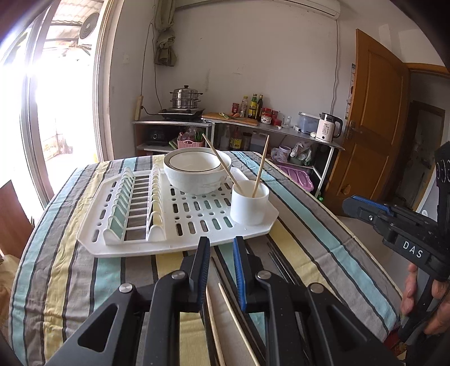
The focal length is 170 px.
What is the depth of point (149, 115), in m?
1.476
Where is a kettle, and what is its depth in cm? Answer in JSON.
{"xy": [327, 124], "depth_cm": 108.8}
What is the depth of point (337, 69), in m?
1.102
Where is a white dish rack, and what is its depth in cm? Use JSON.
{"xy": [136, 214], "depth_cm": 31.5}
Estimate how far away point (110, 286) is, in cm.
18.4
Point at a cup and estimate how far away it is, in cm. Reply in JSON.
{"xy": [247, 210], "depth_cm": 29.8}
